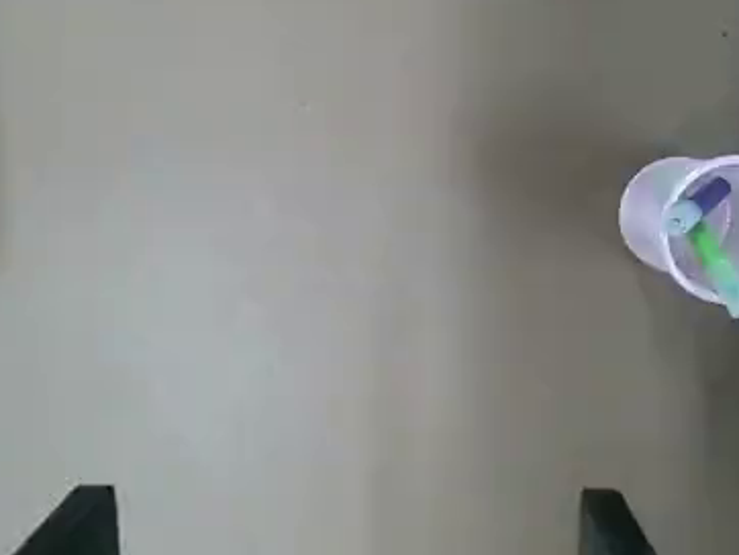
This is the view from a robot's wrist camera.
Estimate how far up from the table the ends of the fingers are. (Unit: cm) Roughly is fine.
41cm.
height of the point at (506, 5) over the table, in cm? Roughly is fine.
0cm.
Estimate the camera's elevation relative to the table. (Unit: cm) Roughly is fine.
56cm.
